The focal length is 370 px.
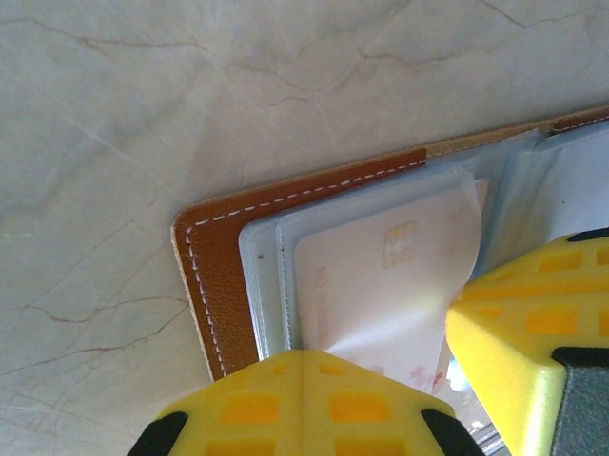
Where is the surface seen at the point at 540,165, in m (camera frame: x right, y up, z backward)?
(0.068, 0.018, -0.104)

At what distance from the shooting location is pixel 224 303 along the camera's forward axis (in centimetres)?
8.1

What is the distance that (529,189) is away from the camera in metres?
0.107

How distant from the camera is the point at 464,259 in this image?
104 millimetres

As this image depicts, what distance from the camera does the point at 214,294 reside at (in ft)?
0.259

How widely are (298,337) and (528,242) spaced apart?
3.24 inches

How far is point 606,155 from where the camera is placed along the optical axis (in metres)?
0.115

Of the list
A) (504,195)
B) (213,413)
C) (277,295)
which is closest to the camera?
(213,413)

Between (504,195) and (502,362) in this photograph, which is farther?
(504,195)

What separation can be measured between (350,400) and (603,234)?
0.287 ft

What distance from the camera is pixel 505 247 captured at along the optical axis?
11.4 centimetres

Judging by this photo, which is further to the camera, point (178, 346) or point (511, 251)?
point (511, 251)

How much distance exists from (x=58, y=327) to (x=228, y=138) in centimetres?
4.7

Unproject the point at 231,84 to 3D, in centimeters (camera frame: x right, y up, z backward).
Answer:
(-1.1, 2.4, -6.2)

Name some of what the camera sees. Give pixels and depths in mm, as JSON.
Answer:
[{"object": "pale credit card", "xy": [380, 275], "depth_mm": 92}]

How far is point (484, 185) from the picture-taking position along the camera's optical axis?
10.1 centimetres

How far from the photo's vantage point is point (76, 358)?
74mm

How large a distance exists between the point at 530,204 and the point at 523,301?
1.35 inches
